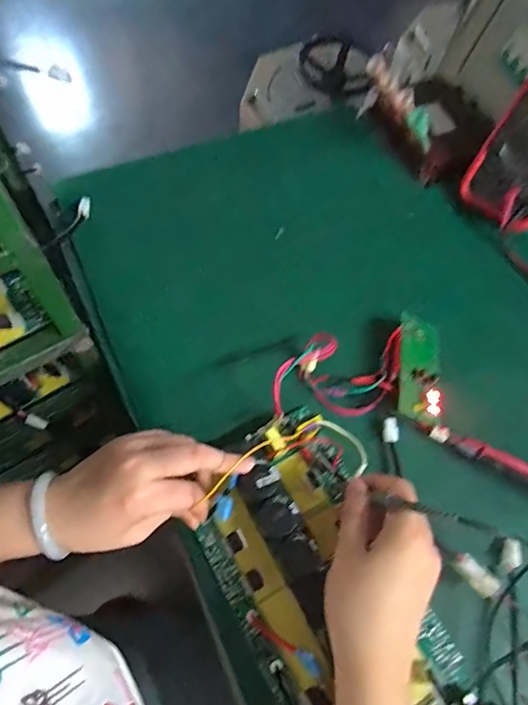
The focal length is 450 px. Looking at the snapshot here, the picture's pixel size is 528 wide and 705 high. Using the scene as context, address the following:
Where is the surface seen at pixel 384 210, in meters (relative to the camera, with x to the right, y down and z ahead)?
(0.142, -0.168, 0.542)

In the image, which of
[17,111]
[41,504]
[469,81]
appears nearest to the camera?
[41,504]

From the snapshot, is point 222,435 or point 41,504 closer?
point 41,504

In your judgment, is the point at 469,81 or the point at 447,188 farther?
the point at 469,81

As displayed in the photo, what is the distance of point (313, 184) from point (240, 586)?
0.437 meters

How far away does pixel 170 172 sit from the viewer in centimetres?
52.6

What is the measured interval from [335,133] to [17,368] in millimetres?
460

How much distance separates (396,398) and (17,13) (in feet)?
8.974

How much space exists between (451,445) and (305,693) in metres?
0.232

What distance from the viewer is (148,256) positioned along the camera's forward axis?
500 millimetres

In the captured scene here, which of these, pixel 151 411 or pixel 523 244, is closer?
pixel 151 411

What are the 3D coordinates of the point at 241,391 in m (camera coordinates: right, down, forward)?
(-0.022, 0.038, 0.436)

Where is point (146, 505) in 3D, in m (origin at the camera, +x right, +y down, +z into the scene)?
(-0.080, 0.104, 0.307)

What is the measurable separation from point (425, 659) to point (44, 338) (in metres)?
0.414

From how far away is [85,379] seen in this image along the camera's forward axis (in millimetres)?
521

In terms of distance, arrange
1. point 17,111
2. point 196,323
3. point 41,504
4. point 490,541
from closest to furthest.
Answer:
point 41,504
point 490,541
point 196,323
point 17,111

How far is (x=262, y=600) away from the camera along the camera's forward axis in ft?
1.178

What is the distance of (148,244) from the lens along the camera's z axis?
0.504 m

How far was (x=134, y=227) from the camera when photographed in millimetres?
510

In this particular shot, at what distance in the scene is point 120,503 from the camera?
0.995 feet

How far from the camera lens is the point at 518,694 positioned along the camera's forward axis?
33.6cm

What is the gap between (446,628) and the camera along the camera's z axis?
35.3cm

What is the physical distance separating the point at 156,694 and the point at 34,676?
0.390 m
